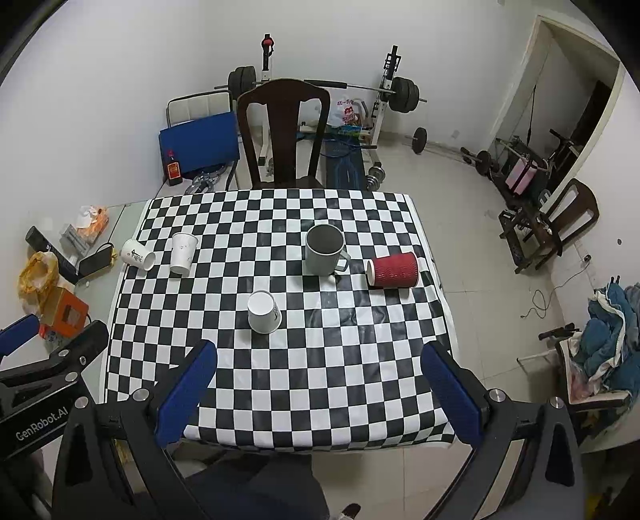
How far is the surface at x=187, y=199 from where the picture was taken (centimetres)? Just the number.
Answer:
67.3
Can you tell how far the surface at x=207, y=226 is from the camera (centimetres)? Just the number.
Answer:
62.3
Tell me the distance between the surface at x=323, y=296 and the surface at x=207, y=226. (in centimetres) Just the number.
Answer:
37.0
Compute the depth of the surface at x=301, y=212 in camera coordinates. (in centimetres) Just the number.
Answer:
66.8
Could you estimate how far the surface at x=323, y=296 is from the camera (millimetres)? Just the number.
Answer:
549
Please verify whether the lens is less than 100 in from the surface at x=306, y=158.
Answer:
Yep.
